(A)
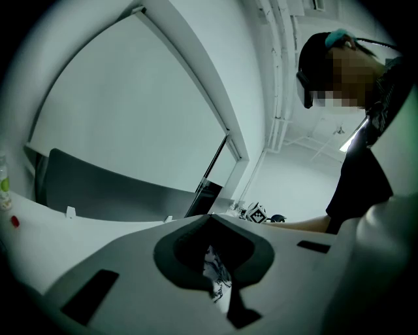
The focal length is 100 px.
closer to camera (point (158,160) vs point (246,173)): Point (158,160).
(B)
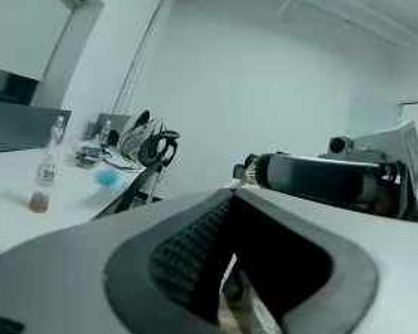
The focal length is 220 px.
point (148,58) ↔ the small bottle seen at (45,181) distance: 2.21m.
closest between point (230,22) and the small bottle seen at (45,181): The small bottle seen at (45,181).
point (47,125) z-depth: 1.16m.
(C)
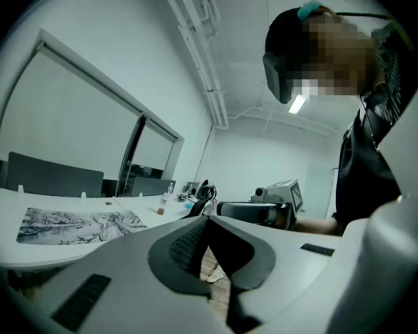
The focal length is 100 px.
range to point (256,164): 2.71m.
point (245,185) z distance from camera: 2.69m.
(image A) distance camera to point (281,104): 1.28m.
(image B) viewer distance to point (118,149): 1.82m.
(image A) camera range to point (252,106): 1.07m.
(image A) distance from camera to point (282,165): 2.56m.
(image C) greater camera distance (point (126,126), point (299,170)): Point (299,170).
